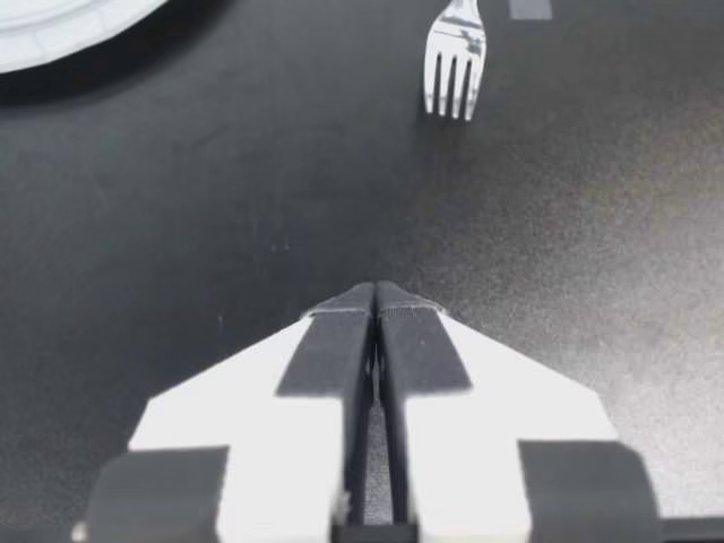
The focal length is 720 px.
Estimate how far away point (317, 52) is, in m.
0.313
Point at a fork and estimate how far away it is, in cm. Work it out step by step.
Location: (456, 36)
Opposite edges: (426, 54), (483, 62)
Span in pixels = √((483 − 426)² + (62 − 54)²) = 58 px
Real span ≈ 2.5 cm
Depth = focal length × real span ÷ span in pixels = 720 × 2.5 ÷ 58 = 31.0 cm
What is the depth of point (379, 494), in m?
0.263
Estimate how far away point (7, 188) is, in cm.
28.8
